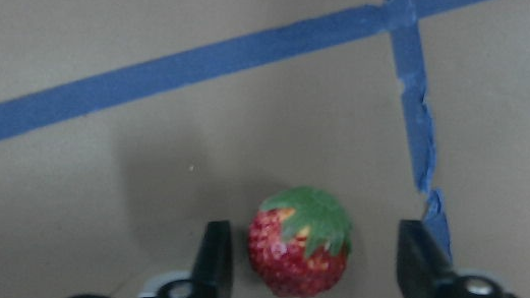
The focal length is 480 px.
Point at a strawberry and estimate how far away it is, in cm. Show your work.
Location: (299, 241)
Opposite edges: (299, 187), (299, 296)
Size in the image = 296 − 187 = 109 px
True size ≈ 3.1 cm
Depth = focal length × true size ÷ size in the image = 480 × 3.1 ÷ 109 = 13.7 cm
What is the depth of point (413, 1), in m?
0.149
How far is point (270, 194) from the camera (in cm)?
15.5
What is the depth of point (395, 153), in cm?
16.0
